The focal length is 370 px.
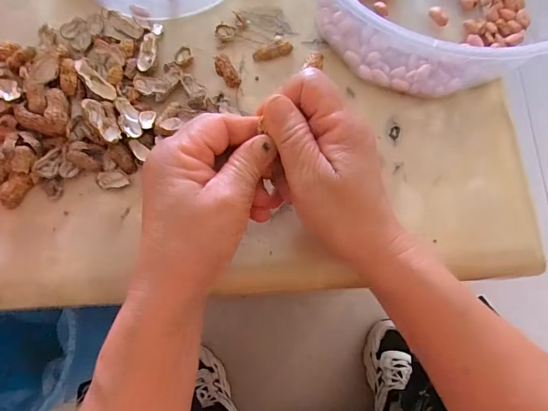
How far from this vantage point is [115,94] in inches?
11.15

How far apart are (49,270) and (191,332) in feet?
0.437

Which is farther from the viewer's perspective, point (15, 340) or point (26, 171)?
point (15, 340)

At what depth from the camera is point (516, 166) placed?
291 millimetres

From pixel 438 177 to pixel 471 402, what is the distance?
0.500 ft

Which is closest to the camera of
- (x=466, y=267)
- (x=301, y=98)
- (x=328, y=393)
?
(x=301, y=98)

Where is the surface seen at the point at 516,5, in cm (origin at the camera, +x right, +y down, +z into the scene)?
(20.0, -16.5, 30.9)

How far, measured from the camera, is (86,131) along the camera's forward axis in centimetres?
27.9

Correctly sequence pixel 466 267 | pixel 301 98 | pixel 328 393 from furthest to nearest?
pixel 328 393 > pixel 466 267 > pixel 301 98

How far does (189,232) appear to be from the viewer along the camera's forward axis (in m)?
0.188

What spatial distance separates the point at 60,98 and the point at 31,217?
9.2cm

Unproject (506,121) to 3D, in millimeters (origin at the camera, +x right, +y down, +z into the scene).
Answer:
(186, -68, 300)

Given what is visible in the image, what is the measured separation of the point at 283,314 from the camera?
30.12 inches

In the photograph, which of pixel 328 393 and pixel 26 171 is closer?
pixel 26 171

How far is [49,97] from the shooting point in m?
0.281

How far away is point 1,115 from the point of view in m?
0.281

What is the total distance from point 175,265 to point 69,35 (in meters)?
0.236

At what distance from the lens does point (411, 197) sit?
0.923ft

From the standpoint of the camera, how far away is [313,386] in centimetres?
71.9

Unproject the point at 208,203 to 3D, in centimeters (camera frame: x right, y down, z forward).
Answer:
(-3.3, -0.1, 19.0)

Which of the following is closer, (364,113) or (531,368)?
(531,368)

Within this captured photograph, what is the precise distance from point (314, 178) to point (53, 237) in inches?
7.98

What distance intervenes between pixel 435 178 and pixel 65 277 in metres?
0.285
